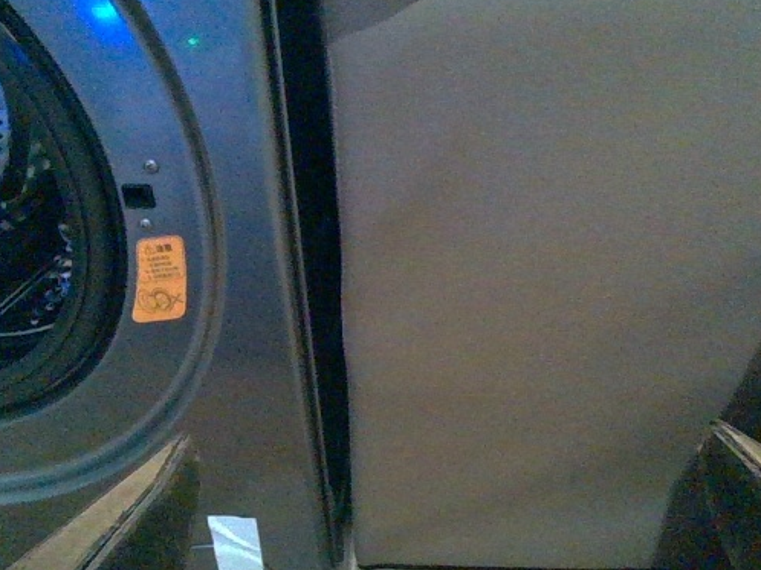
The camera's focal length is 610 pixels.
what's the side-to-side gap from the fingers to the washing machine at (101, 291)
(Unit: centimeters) 20.3 cm left
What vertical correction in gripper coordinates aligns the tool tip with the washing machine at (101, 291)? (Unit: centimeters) 13.0 cm down
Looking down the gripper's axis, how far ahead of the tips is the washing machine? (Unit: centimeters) 28.7 cm
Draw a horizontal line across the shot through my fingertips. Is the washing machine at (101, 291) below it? no
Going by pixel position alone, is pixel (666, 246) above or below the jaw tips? above
